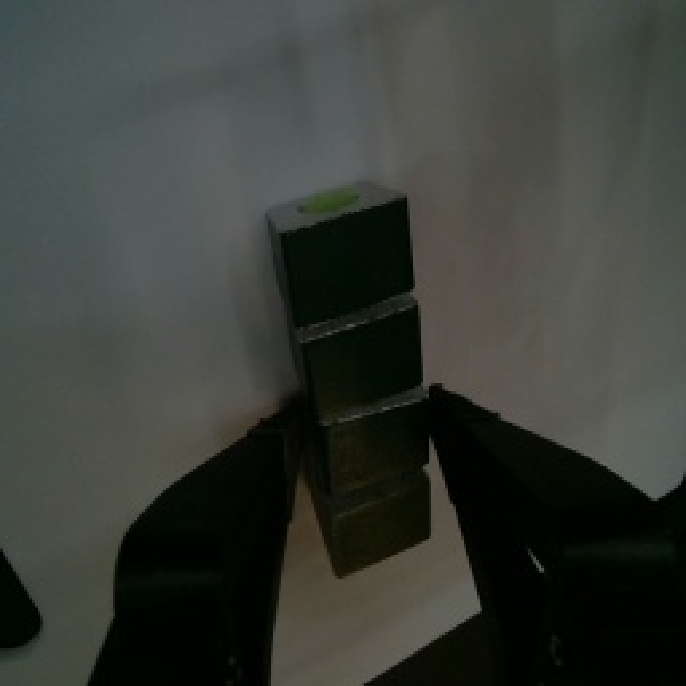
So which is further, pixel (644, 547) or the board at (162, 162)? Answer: Probably the board at (162, 162).
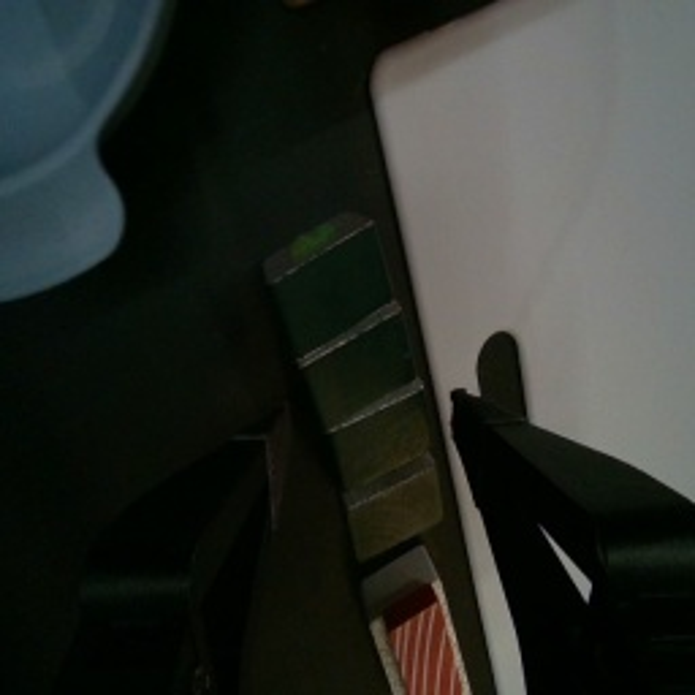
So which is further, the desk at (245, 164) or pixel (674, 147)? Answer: Probably pixel (674, 147).
